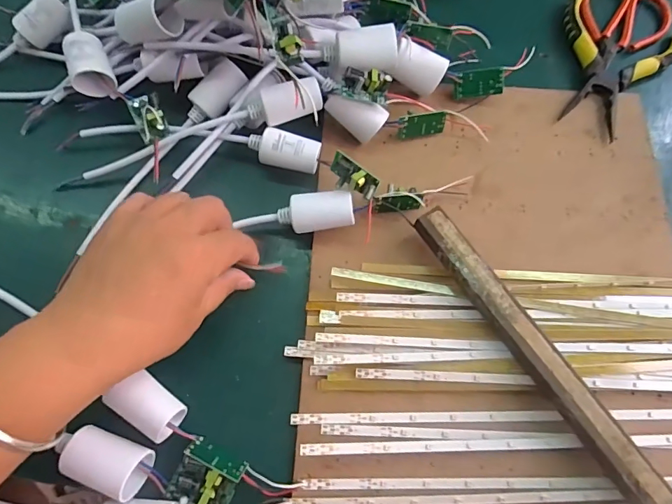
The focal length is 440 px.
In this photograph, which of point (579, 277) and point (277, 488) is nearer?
point (277, 488)

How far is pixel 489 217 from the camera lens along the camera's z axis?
0.329 metres

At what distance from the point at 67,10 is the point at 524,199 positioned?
38.6 cm

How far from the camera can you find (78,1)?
35.9 cm

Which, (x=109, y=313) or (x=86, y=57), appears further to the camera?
(x=86, y=57)

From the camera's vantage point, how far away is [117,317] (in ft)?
0.731

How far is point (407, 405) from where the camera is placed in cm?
27.8

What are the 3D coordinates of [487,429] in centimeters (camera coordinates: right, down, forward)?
(9.4, 11.1, 27.6)

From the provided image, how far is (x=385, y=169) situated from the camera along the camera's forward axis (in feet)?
1.119

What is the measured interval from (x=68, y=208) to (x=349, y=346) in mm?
229

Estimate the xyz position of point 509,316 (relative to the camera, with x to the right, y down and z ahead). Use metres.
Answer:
(0.109, 0.041, 0.277)

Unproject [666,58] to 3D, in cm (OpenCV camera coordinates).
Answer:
(27.7, -16.3, 37.1)

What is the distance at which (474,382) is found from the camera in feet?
0.923

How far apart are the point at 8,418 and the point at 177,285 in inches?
3.62

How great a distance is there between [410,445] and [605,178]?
252mm

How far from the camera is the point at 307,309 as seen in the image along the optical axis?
0.299 metres

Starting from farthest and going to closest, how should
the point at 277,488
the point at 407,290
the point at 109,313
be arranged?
the point at 407,290, the point at 277,488, the point at 109,313

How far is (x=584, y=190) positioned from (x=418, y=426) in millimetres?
219

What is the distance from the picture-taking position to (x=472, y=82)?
356 millimetres

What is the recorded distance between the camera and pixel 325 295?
30.4 centimetres

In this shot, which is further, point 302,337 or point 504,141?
point 504,141

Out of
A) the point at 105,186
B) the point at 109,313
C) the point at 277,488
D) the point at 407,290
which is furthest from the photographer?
the point at 105,186
